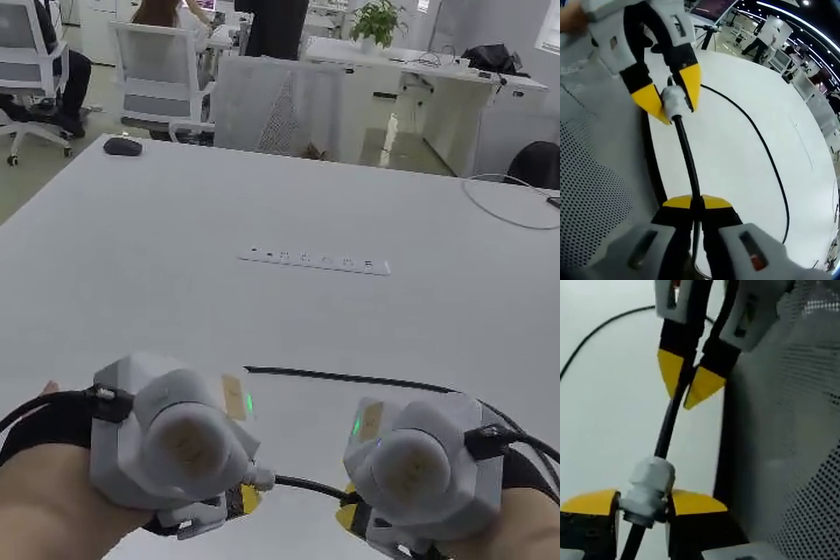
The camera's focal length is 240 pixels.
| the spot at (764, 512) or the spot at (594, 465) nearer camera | spot at (764, 512) |
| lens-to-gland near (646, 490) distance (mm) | 98 |
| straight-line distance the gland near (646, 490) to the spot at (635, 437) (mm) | 189 |
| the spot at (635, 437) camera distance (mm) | 279 |
